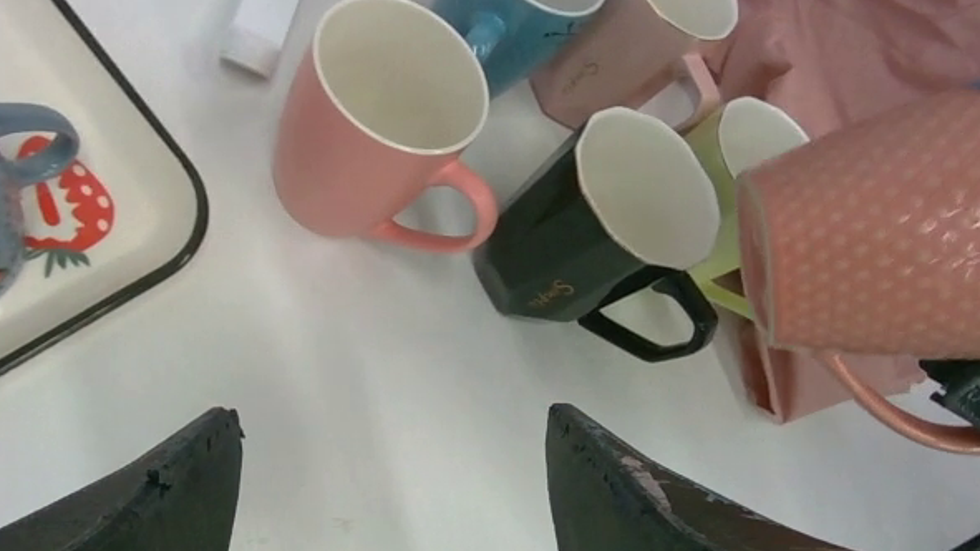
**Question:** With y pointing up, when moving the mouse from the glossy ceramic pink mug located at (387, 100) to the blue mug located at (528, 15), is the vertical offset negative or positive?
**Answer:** Positive

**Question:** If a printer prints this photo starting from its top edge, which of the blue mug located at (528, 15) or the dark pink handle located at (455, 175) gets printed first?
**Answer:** The blue mug

